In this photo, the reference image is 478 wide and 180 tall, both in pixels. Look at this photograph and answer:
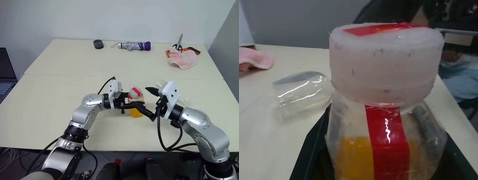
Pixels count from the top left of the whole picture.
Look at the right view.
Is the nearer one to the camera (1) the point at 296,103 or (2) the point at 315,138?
(2) the point at 315,138

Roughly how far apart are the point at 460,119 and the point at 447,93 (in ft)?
0.316

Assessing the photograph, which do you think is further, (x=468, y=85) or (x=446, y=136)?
(x=468, y=85)

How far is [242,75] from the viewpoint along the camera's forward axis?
394mm

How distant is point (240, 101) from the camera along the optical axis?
0.955ft

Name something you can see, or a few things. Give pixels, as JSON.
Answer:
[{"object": "orange drink", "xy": [355, 158]}, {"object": "wine glass", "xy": [302, 94]}]

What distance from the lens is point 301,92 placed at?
0.777ft

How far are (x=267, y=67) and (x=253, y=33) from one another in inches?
18.80

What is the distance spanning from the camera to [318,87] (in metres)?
0.252

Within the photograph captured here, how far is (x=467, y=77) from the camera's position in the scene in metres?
0.929

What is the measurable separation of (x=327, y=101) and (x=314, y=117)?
0.126 feet

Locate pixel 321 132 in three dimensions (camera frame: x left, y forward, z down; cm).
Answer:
(1.7, 6.7, 1.9)

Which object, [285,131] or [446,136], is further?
[285,131]

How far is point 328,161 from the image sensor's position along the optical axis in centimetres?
6.3

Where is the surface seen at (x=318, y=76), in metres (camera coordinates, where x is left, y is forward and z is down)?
(0.071, 0.258, -0.024)

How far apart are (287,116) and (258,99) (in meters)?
0.103

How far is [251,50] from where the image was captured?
0.407 metres
